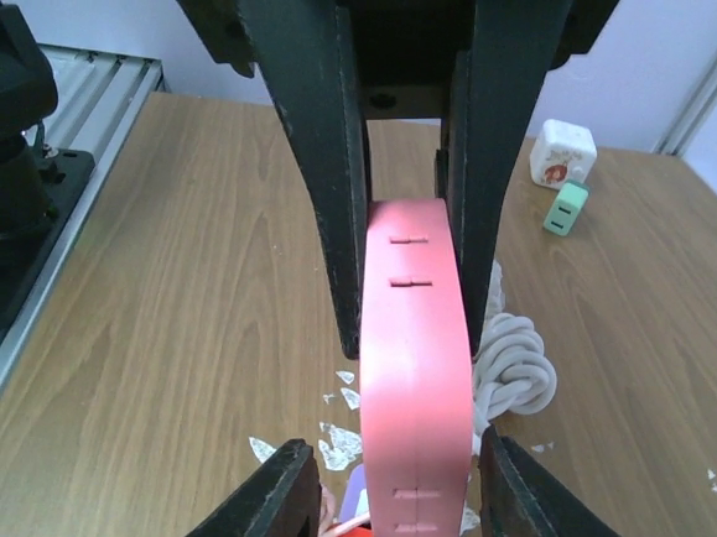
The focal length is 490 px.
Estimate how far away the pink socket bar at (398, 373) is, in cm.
7.4
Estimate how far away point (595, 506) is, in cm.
29.4
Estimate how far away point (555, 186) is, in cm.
54.8
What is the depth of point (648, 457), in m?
0.326
